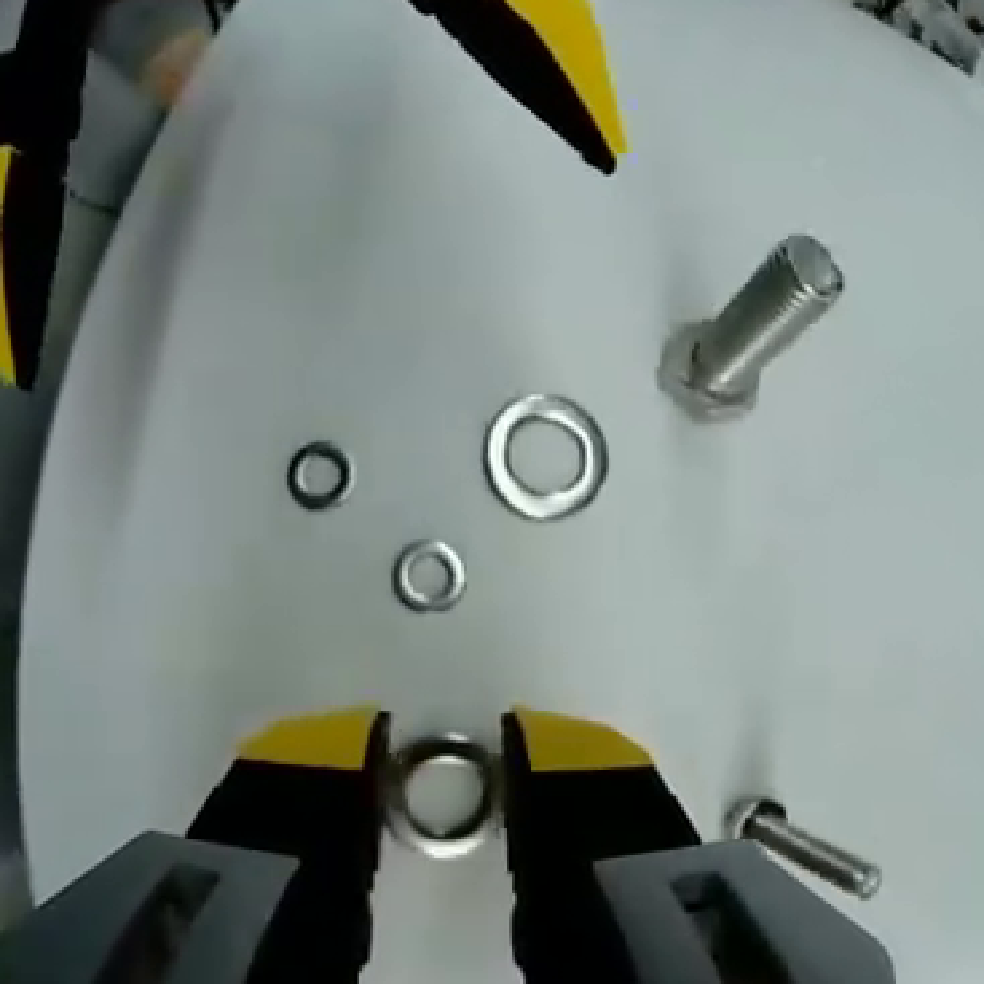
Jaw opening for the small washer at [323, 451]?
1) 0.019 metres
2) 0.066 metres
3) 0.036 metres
1)
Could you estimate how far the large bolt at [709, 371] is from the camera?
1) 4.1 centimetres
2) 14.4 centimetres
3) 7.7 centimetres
2)
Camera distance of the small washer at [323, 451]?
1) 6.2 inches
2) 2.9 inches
1)
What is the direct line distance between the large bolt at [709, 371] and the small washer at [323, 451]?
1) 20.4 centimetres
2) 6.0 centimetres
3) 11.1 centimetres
3)
